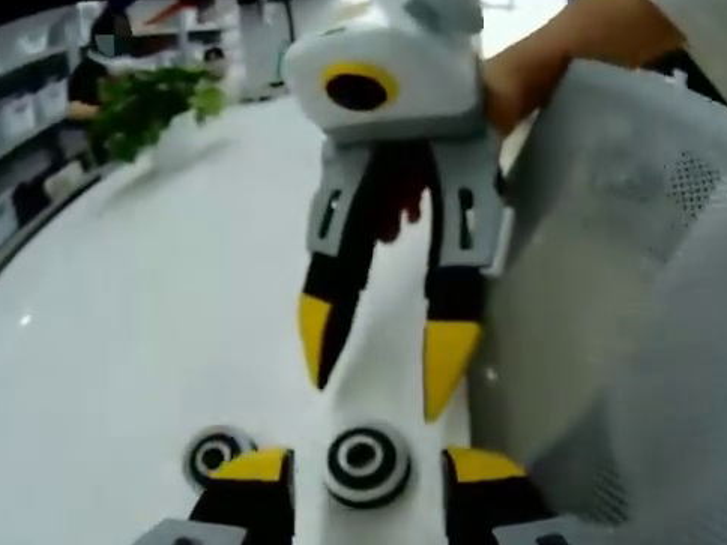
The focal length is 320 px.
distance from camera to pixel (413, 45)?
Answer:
Relative to the camera, pixel (413, 45) sits at a depth of 0.08 m.
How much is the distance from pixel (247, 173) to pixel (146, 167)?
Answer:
The 3D distance between pixel (247, 173) and pixel (146, 167) comes to 0.60 m.
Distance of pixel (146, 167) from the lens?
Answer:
The range from the camera to pixel (146, 167) is 0.81 m.
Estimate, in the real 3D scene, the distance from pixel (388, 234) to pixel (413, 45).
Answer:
distance from pixel (388, 234) to pixel (413, 45) is roughly 0.11 m
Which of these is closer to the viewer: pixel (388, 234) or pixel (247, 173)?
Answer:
Pixel (388, 234) and pixel (247, 173) differ in depth, and the closer of them is pixel (388, 234).
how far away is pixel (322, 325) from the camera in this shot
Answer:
In this image, the depth of pixel (322, 325) is roughly 0.15 m.
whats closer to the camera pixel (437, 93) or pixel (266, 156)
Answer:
From the camera's viewpoint, the closer of pixel (437, 93) and pixel (266, 156) is pixel (437, 93).
